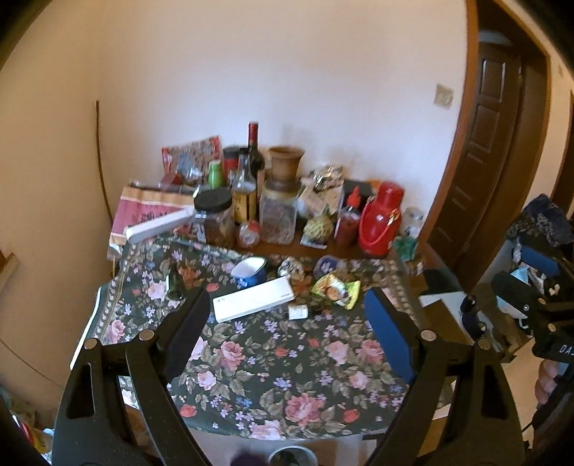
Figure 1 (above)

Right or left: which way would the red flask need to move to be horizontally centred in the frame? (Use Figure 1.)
Left

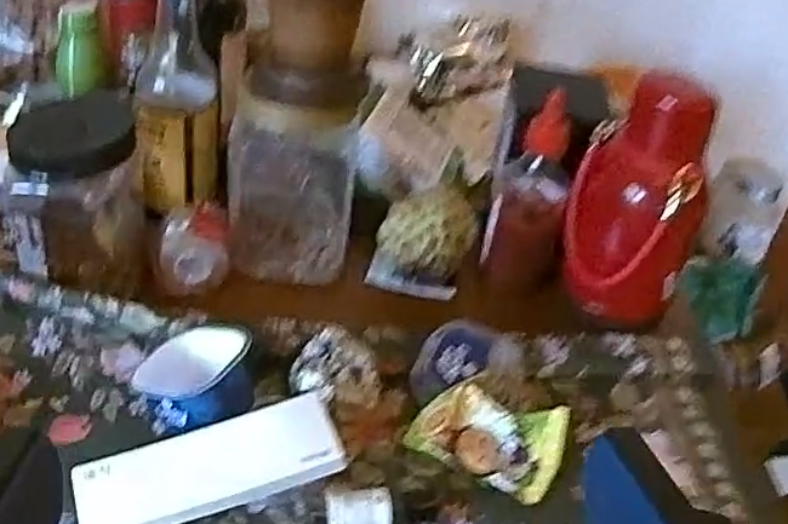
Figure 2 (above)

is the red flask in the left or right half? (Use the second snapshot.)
Right

